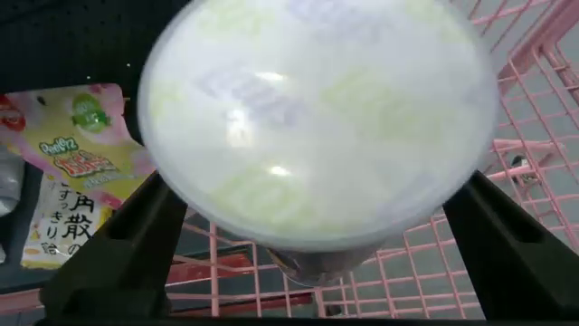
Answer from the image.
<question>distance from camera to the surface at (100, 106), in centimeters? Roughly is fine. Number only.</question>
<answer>24</answer>
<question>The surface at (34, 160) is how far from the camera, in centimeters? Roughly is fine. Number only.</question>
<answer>31</answer>
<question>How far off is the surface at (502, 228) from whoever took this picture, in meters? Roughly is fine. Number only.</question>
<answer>0.08</answer>
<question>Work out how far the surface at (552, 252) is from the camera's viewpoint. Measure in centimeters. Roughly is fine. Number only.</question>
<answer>7</answer>
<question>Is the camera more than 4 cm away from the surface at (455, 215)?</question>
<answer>yes</answer>
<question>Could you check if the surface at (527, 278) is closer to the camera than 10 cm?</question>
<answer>yes</answer>
